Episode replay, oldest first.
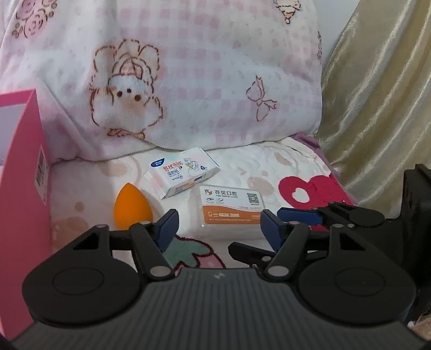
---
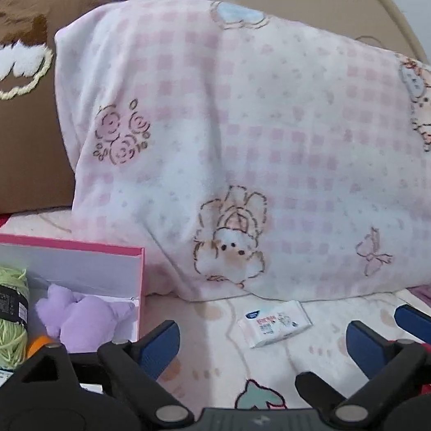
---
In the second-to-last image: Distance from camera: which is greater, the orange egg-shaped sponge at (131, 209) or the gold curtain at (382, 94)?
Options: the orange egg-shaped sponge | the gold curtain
the gold curtain
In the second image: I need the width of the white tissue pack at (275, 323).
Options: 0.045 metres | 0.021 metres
0.045 metres
